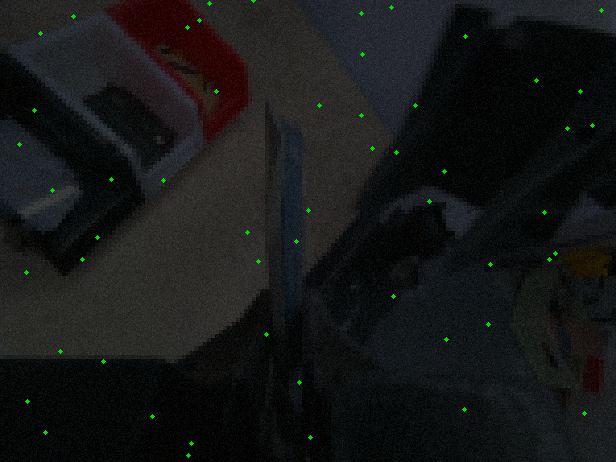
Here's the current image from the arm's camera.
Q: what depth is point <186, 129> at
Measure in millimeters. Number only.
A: 488
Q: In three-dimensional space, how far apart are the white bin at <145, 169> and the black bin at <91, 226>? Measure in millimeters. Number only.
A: 100
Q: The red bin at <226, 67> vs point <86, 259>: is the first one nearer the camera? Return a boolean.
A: false
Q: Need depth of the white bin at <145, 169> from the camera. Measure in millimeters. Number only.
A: 448
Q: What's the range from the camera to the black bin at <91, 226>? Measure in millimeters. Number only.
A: 382
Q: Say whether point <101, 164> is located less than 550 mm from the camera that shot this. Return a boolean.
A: true
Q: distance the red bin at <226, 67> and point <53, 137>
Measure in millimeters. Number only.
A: 250
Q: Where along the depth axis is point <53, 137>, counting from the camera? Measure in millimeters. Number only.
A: 409
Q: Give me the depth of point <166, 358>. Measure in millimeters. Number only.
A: 431
